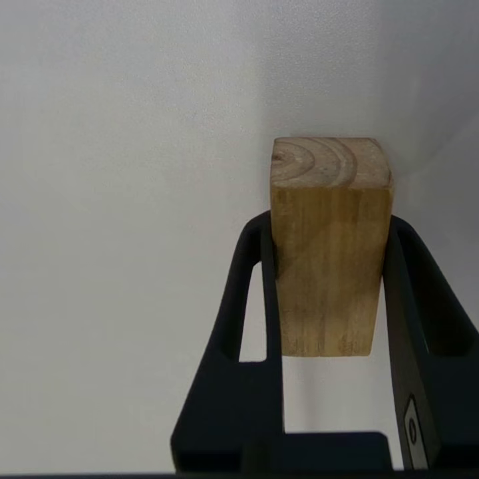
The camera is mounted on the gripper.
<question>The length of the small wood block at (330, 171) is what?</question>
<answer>6.4 cm</answer>
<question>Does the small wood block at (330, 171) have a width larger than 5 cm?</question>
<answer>no</answer>
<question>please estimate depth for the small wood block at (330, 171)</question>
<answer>10.5 cm</answer>
